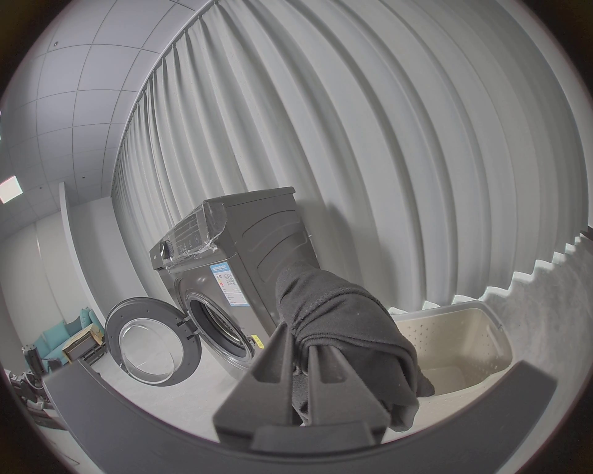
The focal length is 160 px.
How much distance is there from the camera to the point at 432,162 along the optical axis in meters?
0.50

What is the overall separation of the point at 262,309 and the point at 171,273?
40.4cm

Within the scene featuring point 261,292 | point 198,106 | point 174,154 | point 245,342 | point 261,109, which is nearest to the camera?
point 261,292

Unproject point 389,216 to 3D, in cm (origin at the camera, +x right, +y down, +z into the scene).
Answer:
(42.6, -9.0, 68.1)

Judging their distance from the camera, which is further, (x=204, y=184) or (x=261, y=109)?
(x=204, y=184)

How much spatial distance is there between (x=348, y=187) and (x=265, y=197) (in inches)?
16.19

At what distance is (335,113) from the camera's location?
2.090 ft

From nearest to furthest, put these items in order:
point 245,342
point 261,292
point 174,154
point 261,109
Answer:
1. point 261,292
2. point 245,342
3. point 261,109
4. point 174,154

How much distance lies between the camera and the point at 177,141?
986 millimetres

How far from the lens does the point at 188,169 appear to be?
3.407ft

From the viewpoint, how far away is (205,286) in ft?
1.28

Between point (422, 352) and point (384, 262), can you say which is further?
point (384, 262)

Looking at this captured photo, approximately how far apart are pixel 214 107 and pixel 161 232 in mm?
1374

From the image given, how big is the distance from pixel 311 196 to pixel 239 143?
1.655 feet

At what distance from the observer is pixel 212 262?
32.9cm

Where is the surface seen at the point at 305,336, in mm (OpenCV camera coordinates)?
(4, 50, 72)

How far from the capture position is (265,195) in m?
0.47

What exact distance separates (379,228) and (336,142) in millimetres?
465

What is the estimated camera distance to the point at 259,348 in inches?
15.69

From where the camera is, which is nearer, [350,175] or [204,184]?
[350,175]

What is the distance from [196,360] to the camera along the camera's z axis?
56.0 cm

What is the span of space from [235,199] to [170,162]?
1273mm

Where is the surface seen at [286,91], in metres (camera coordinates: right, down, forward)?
(-0.055, -0.735, 0.641)
